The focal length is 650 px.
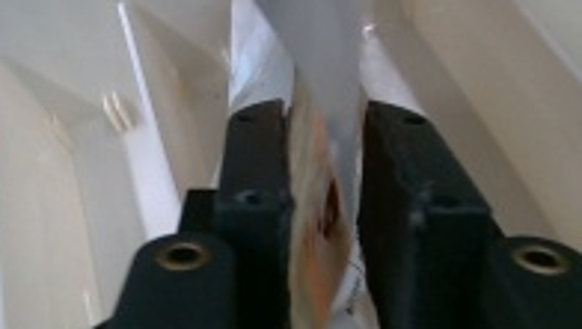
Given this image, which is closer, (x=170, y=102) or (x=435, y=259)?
(x=435, y=259)

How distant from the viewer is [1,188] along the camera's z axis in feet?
0.60

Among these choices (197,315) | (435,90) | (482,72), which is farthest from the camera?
(435,90)

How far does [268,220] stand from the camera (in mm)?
75

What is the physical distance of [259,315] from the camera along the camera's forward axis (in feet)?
0.26

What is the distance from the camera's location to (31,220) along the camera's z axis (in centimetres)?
19.5

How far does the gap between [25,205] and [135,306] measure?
147 millimetres

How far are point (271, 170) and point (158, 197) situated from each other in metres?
0.16

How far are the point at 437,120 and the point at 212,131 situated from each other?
0.08 m

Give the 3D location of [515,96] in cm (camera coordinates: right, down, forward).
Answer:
(7.1, -2.2, 20.9)

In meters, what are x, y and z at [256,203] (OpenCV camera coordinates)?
(-0.004, 0.004, 0.077)

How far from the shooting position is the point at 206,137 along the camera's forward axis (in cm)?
24.4

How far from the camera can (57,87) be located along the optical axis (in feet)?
0.78

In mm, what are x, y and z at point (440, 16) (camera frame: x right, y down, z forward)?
(55, -55, 236)

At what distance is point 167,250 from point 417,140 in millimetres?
38

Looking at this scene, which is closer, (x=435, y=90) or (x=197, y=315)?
(x=197, y=315)

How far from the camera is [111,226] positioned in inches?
9.28

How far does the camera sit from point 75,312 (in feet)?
0.68

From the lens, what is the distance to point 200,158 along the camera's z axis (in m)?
0.23

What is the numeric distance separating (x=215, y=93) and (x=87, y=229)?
0.07 m

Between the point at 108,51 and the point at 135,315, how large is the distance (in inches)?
7.30

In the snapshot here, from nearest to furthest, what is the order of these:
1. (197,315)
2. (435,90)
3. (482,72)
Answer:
1. (197,315)
2. (482,72)
3. (435,90)
